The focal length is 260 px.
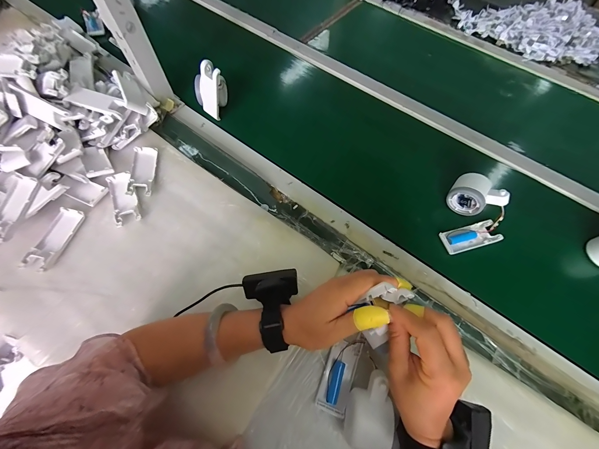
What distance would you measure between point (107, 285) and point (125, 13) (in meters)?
0.42

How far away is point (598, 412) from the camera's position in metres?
0.34

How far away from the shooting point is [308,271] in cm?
38.3

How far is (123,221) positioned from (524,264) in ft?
2.57

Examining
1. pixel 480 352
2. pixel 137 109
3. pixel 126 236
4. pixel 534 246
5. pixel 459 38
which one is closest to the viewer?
pixel 480 352

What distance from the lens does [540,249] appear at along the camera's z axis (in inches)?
20.64

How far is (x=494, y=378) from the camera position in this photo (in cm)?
34.8

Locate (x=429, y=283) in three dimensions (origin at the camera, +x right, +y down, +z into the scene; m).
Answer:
(0.203, 0.093, 0.399)

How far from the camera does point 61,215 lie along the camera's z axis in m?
0.41

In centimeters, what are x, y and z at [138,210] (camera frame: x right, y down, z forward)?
(-26.9, -2.4, 42.6)

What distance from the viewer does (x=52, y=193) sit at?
398mm

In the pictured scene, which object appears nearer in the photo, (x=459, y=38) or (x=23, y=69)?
(x=23, y=69)

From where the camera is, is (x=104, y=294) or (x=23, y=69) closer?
(x=104, y=294)

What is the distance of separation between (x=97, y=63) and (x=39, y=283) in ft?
1.67

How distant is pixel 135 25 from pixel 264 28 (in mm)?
360

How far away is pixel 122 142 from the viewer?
471 millimetres

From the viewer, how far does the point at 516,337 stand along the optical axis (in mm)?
376

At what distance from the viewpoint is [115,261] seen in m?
0.40

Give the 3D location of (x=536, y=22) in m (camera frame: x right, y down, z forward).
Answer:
(0.609, -0.519, 0.655)

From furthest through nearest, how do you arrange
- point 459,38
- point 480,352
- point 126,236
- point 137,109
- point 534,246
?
point 459,38 > point 534,246 > point 137,109 > point 126,236 > point 480,352

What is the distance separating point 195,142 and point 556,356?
2.232 ft

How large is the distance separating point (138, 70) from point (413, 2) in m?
0.79

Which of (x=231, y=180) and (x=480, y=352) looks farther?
(x=231, y=180)
